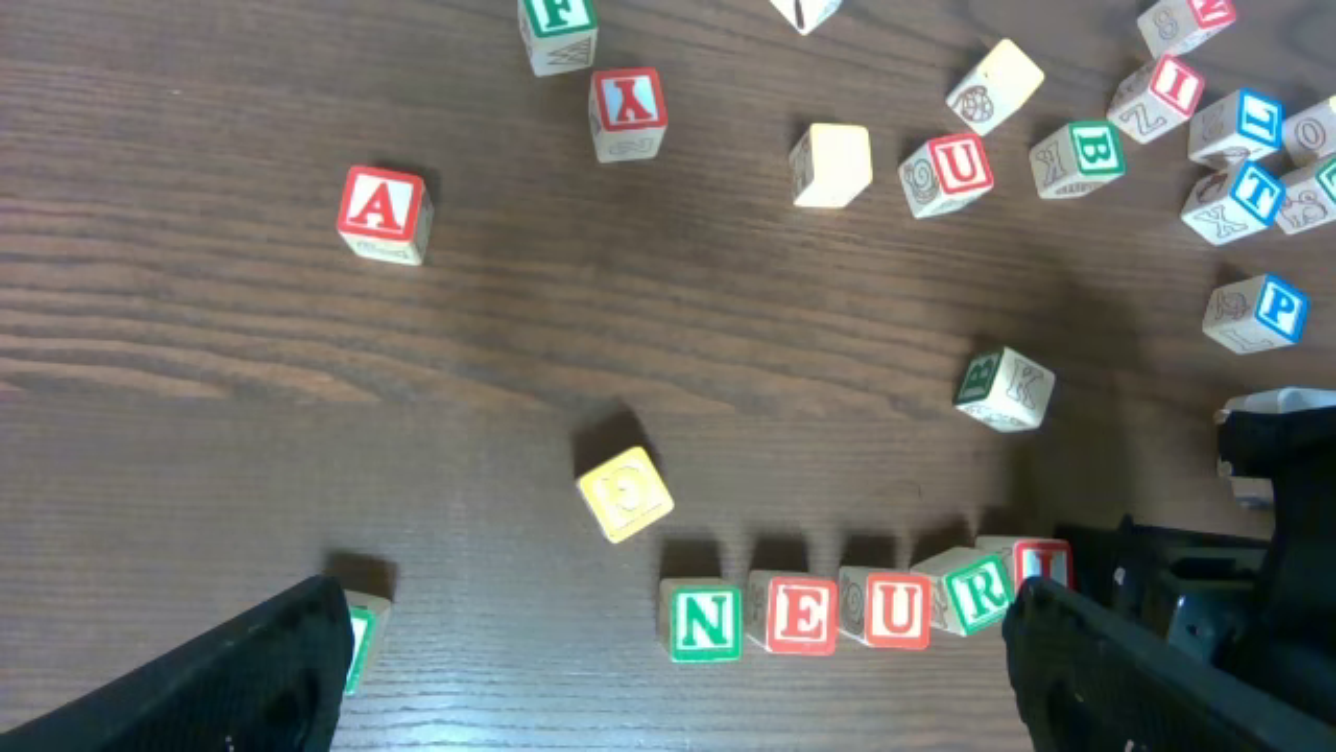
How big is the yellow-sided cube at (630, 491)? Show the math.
Physical span ≈ 3.1 cm
Edges: (592, 513), (658, 476)
Span in the image = sqrt((658 - 592)^2 + (513 - 476)^2) = 76 px
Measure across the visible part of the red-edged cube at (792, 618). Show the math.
Physical span ≈ 3.2 cm
Edges: (792, 573), (792, 652)
Span in the image = 652 - 573 = 79 px
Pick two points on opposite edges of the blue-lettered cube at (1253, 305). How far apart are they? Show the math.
Physical span ≈ 4.0 cm
Edges: (1249, 280), (1261, 350)
Span in the image = sqrt((1261 - 1249)^2 + (350 - 280)^2) = 71 px
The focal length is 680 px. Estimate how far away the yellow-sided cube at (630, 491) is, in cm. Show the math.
Distance = focal length * physical span / span in the image = 680 * 3.1 / 76 = 27.7 cm
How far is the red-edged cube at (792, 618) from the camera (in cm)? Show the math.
Distance = focal length * physical span / span in the image = 680 * 3.2 / 79 = 27.5 cm
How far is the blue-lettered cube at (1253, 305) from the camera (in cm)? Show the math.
Distance = focal length * physical span / span in the image = 680 * 4.0 / 71 = 38.3 cm
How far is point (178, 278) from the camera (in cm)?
28.7
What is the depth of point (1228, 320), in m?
0.368
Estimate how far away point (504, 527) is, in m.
0.296
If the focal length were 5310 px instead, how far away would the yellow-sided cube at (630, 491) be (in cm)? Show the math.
Distance = focal length * physical span / span in the image = 5310 * 3.1 / 76 = 216.6 cm
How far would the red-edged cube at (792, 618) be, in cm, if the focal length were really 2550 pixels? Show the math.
Distance = focal length * physical span / span in the image = 2550 * 3.2 / 79 = 103.3 cm
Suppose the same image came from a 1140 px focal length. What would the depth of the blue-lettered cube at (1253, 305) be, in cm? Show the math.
Distance = focal length * physical span / span in the image = 1140 * 4.0 / 71 = 64.2 cm
